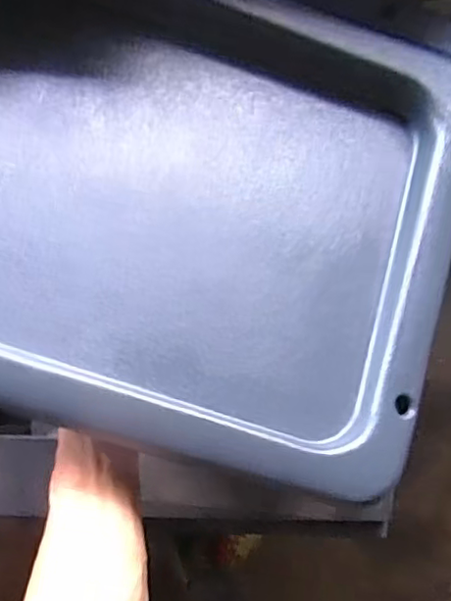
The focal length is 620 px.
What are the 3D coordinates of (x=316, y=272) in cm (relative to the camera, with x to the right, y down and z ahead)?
(6.5, -1.7, 47.2)

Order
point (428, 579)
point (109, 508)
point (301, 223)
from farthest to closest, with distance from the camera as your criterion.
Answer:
point (428, 579) > point (301, 223) > point (109, 508)

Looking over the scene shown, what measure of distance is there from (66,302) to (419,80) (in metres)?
0.313

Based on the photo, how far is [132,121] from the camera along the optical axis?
48.1 centimetres

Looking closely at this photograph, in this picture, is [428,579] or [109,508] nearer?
[109,508]

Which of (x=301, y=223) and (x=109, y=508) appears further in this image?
(x=301, y=223)

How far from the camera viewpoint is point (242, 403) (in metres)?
0.428

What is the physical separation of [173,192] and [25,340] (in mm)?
151

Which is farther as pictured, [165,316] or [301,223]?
[301,223]

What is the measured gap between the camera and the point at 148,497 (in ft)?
1.606

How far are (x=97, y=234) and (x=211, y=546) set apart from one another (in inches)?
29.12

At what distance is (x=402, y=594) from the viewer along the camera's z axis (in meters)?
1.121

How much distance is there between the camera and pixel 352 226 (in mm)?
489

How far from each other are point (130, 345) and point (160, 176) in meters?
0.127

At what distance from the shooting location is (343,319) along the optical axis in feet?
1.530

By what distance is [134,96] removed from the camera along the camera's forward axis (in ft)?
1.602

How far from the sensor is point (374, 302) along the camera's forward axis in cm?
47.5

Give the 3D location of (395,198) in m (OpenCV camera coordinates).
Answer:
(0.127, -0.071, 0.509)

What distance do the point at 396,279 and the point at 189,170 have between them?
170 mm

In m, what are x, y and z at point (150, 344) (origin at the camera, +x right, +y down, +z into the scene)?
(-0.052, 0.032, 0.428)

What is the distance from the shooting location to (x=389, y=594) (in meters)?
1.112

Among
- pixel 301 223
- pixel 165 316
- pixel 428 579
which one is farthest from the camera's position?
pixel 428 579
